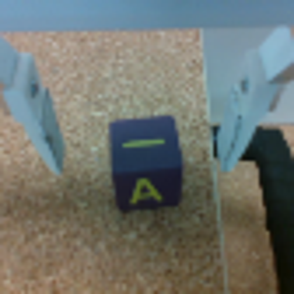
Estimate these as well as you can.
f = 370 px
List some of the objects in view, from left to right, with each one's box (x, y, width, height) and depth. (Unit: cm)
- dark blue cube: [108, 116, 74, 94]; 17.8 cm
- black plastic part: [242, 130, 52, 164]; 30.4 cm

